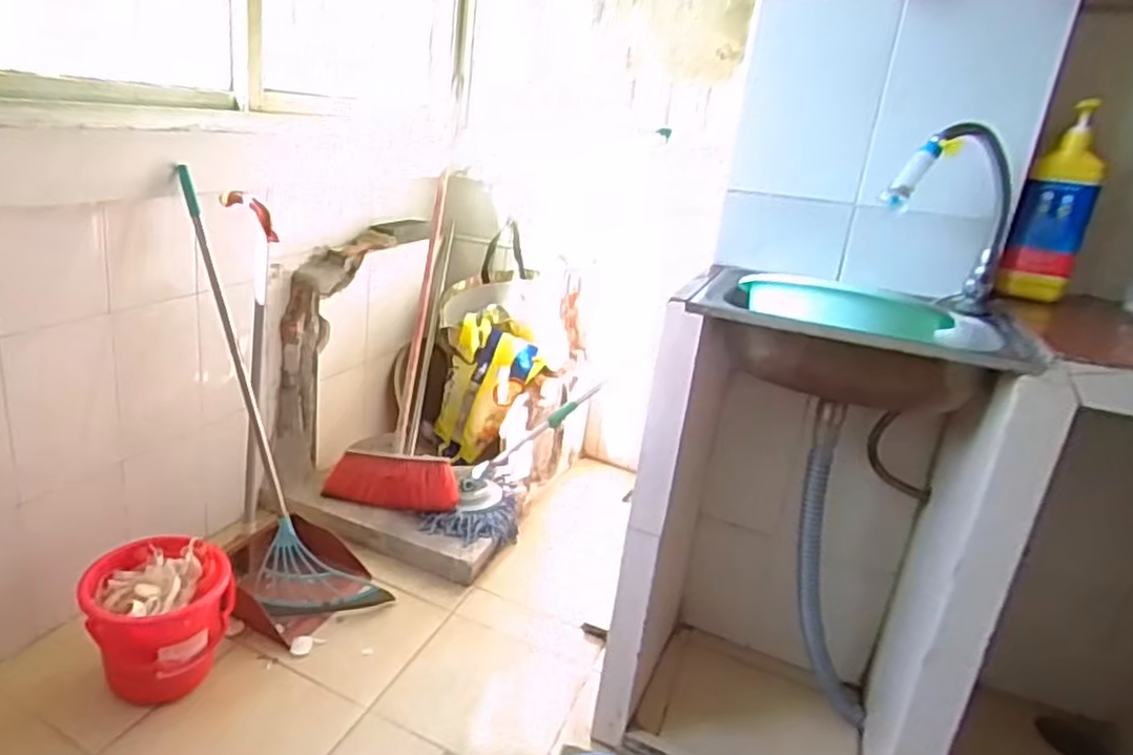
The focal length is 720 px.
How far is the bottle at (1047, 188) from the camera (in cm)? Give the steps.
Edges: (1092, 98), (1024, 300)
Physical size ≈ 31.1 cm
Size in the image = √((1092 − 1024)² + (300 − 98)²) = 213 px
Depth = focal length × physical size / size in the image = 720 × 31.1 / 213 = 105.1 cm
